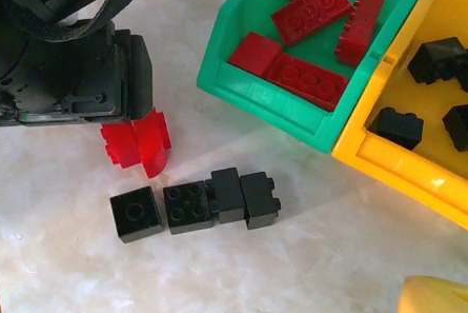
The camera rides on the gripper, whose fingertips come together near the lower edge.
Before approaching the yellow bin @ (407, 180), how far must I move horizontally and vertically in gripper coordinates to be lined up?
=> 146 mm to the right; 77 mm down
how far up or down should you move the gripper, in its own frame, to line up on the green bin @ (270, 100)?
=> 38 mm down
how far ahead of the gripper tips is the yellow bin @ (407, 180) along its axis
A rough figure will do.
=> 176 mm
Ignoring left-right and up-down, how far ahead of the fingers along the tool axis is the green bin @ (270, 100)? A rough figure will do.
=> 233 mm
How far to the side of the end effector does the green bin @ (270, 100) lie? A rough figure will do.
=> 57 mm to the right
